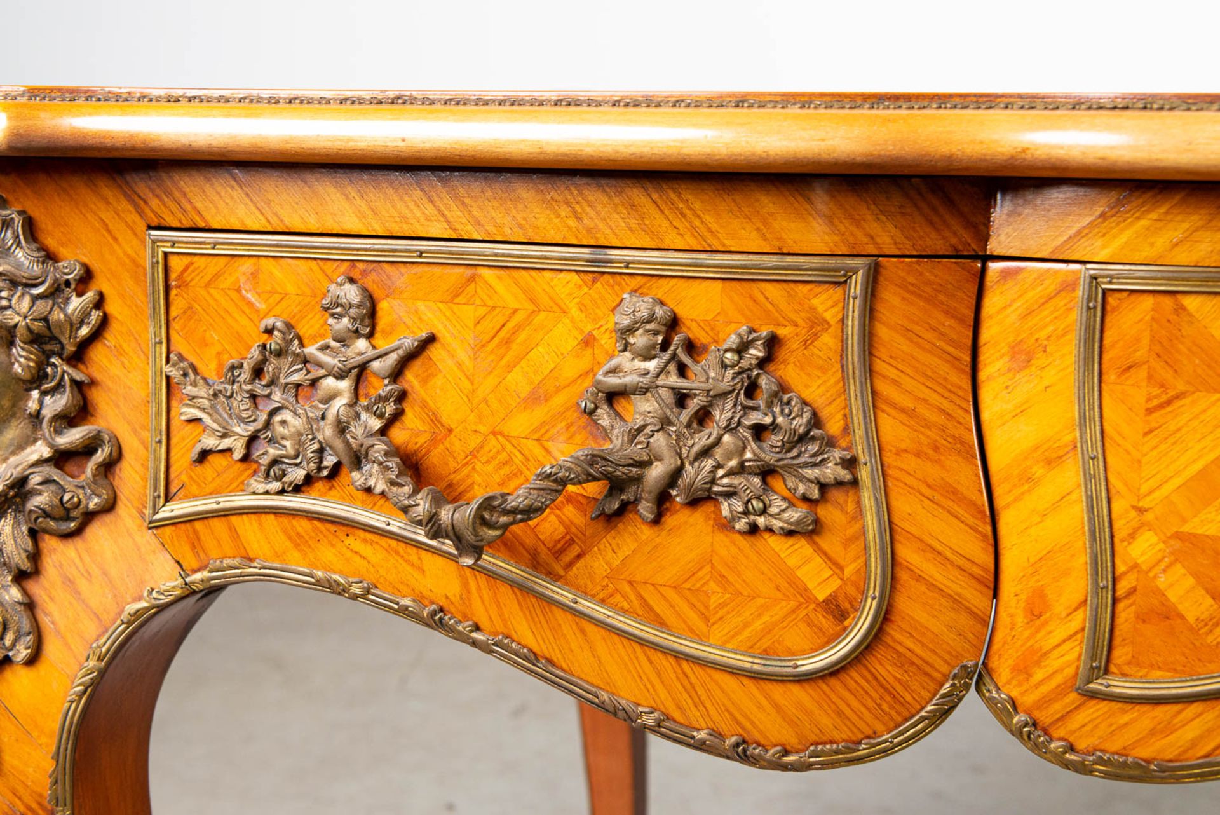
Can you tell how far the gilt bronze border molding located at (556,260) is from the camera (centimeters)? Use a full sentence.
Looking through the camera, the gilt bronze border molding located at (556,260) is about 76.6 centimetres away.

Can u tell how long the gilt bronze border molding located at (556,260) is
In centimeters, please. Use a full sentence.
The physical length of the gilt bronze border molding located at (556,260) comes to roughly 31.0 centimetres.

